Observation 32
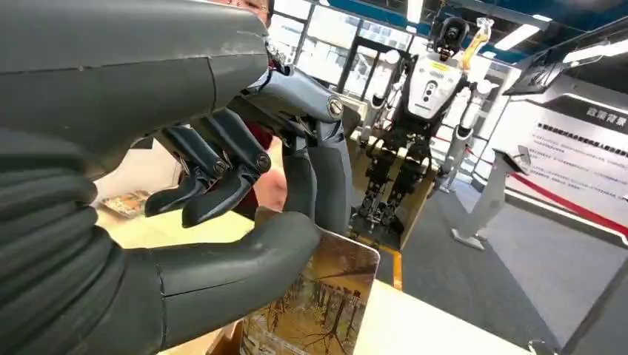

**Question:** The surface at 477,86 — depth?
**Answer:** Roughly 1.66 m.

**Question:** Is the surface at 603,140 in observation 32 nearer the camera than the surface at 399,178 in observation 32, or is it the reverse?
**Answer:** The surface at 399,178 in observation 32.

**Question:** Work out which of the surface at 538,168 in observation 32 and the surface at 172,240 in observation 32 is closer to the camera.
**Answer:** The surface at 172,240 in observation 32.

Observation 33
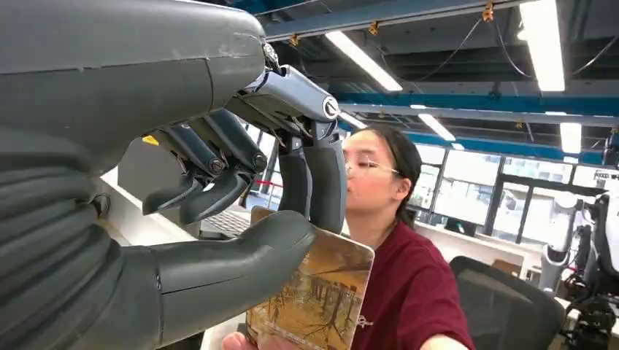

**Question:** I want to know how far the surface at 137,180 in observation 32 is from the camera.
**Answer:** Roughly 0.59 m.

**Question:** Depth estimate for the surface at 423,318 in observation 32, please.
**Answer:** Roughly 0.52 m.

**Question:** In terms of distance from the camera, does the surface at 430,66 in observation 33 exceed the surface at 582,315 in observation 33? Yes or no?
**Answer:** Yes.

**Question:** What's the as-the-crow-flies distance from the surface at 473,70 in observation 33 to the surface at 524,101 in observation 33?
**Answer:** Roughly 0.58 m.

